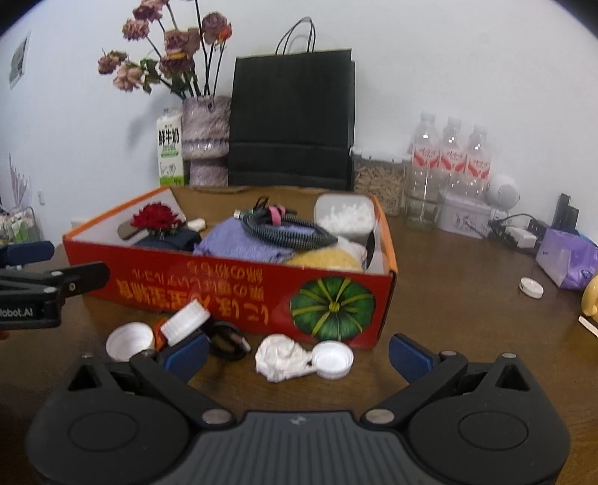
sensor-to-point <345, 398> distance (centimetres): 17.1
the small white lid near <531, 288> z distance from camera (centimetres): 28.1
the white tub near <346, 213> → point <319, 221> length (centimetres): 3.2
pixel of the red flower: <157, 216>
crumpled white tissue position in the image: <279, 354>
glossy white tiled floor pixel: No glossy white tiled floor visible
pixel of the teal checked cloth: Not in frame
